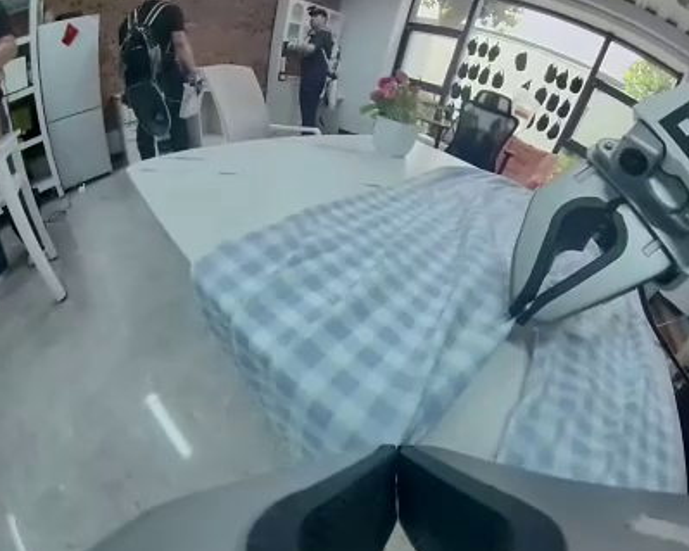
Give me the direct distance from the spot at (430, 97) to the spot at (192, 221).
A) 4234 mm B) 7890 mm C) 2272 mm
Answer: A
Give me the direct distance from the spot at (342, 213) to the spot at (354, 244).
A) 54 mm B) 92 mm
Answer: A
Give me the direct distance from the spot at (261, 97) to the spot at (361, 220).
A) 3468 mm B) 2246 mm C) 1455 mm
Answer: C
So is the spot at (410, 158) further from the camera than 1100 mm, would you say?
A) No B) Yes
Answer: A
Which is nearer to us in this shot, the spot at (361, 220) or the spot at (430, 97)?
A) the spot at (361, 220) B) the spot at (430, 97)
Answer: A
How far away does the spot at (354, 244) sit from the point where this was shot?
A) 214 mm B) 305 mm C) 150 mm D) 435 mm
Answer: A
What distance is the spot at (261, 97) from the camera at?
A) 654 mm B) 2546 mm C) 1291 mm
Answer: C
